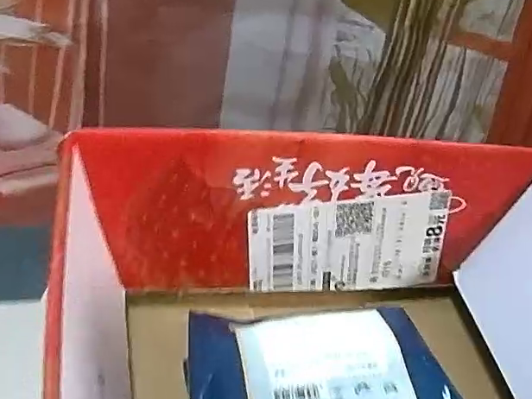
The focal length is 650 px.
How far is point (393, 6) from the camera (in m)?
0.515
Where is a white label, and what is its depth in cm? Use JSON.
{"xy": [379, 242], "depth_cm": 38.8}
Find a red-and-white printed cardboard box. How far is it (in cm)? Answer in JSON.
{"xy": [154, 211], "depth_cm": 34.5}
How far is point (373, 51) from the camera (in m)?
0.542
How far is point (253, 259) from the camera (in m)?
0.378
